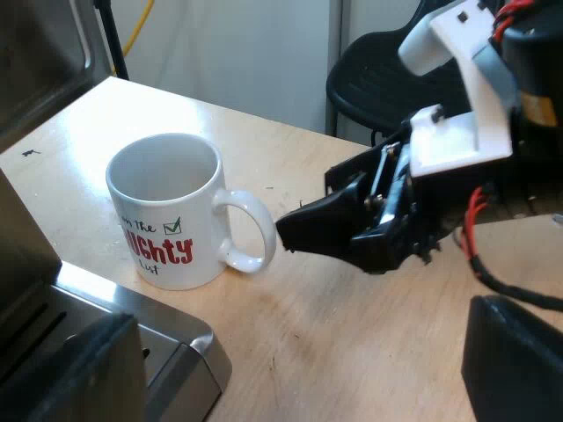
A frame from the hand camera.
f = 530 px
**Is the separation between pixel x=491, y=299 and the camera under 20 centimeters? Yes or no?**
Yes

**Distance, the bench at pixel x=352, y=334 to the mug at pixel x=166, y=211? In cm, please. Leave out the unit.**
15.8

**Work out how far pixel x=190, y=395 is from pixel x=37, y=232. In cm, please. Leave out the unit.**
14.2

**Depth-wise, which is further back, the bench at pixel x=352, y=334 or pixel x=190, y=395?**
bench at pixel x=352, y=334

